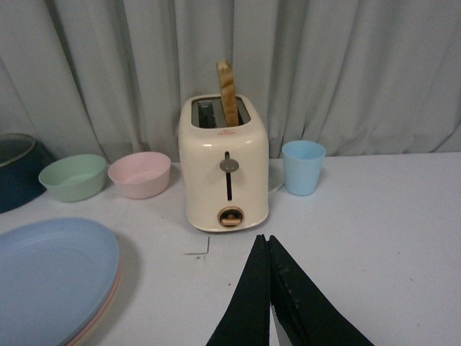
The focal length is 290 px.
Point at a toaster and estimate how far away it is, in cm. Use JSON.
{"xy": [225, 160], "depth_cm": 37.1}
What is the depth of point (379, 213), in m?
0.49
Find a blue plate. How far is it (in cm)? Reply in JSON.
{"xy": [60, 262], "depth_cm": 41.3}
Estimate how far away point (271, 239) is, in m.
0.09
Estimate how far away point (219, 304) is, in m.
0.35
